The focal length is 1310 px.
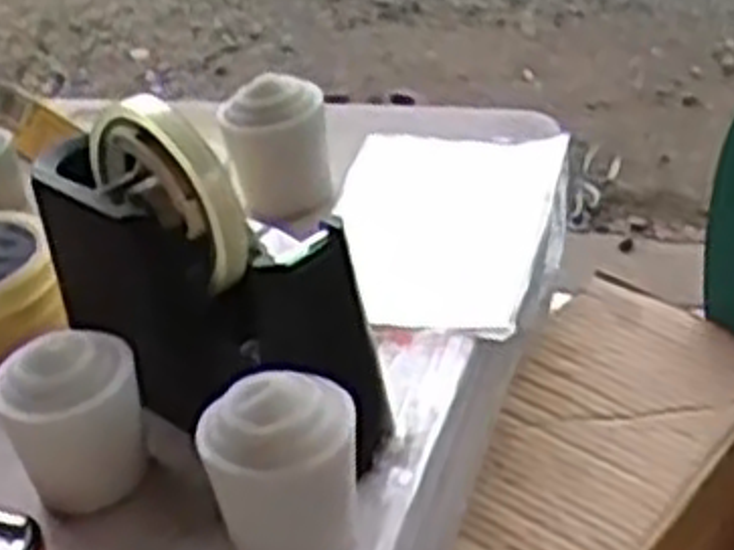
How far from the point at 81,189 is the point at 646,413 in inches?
12.93

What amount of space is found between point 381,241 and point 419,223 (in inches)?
0.98

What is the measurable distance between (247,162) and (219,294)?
0.643 feet

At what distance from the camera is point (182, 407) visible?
57.3cm

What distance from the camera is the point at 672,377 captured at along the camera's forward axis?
72.8 cm

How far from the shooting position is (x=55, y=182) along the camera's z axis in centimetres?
58.5

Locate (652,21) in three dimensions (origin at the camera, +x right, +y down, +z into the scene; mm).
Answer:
(611, -544, 2775)

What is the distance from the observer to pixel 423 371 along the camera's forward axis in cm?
58.5

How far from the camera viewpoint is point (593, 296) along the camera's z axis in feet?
2.56

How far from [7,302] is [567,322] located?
0.31 metres

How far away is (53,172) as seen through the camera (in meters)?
0.59

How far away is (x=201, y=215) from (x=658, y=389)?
31.2 cm

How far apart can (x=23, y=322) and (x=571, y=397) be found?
294mm

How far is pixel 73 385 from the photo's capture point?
1.689 ft

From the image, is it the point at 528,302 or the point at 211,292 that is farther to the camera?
the point at 528,302

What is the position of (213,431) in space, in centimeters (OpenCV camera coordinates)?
(-5.4, 5.6, 46.8)

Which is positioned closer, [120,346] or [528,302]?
[120,346]

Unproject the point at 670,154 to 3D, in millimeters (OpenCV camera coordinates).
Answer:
(556, -221, 2378)

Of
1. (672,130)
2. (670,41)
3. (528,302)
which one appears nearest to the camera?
(528,302)

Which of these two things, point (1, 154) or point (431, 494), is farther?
point (1, 154)

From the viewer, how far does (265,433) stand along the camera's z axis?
0.46 metres

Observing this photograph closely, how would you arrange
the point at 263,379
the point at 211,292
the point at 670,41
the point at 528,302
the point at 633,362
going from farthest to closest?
the point at 670,41 > the point at 633,362 > the point at 528,302 > the point at 211,292 > the point at 263,379

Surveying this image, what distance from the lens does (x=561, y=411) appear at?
714 mm
